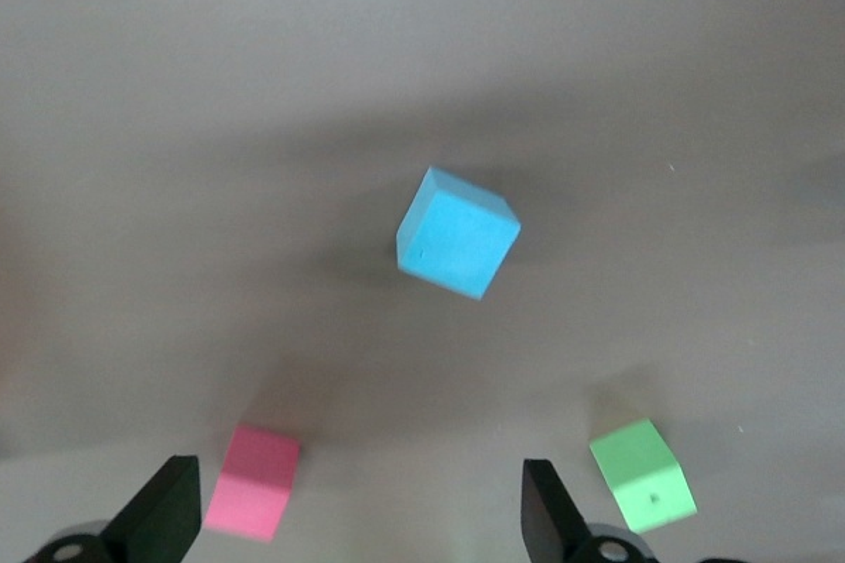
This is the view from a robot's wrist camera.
The gap between the jaw tips and the block at <457, 233> is about 212 mm.
